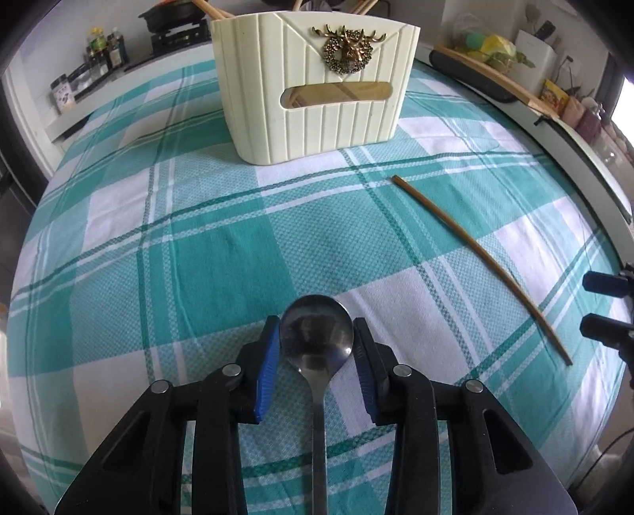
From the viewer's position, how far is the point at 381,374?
0.078 m

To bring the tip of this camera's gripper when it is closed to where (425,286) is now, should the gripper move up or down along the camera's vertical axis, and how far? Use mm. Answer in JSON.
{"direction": "up", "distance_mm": 20}

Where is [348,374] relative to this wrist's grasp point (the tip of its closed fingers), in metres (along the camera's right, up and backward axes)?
(0.017, -0.023, 0.015)

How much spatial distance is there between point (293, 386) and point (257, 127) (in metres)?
0.171

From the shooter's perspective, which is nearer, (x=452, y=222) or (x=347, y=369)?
(x=347, y=369)

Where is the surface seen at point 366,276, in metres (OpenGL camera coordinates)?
(0.031, -0.009, -0.144)

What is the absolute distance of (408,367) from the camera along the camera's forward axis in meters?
0.079

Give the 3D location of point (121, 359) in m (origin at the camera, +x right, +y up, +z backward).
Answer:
(-0.120, -0.061, -0.108)

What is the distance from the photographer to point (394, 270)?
147 mm

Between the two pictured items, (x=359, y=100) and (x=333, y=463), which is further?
(x=359, y=100)

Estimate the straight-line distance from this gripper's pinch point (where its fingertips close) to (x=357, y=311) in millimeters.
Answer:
25

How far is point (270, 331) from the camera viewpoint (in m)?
0.104

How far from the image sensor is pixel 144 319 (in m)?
0.122

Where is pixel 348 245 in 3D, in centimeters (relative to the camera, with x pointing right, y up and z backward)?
(2.1, 1.1, -15.4)

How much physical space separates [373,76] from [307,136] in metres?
0.076

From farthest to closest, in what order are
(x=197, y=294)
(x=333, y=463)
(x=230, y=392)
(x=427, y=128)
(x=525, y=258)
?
(x=427, y=128) > (x=525, y=258) > (x=197, y=294) > (x=333, y=463) > (x=230, y=392)

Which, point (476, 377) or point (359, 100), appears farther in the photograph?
point (359, 100)

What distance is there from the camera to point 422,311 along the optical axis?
0.435 feet

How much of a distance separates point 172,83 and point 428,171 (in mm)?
507

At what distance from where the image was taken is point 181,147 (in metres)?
0.208

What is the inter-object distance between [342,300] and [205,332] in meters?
0.080

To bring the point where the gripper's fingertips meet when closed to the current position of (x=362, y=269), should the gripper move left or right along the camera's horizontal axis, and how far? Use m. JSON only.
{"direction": "right", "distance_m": 0.029}

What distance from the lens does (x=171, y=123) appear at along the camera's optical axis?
241 mm

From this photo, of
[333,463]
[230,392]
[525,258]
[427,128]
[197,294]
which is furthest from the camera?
[427,128]

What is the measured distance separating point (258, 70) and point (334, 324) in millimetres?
157

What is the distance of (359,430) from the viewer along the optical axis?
0.101m
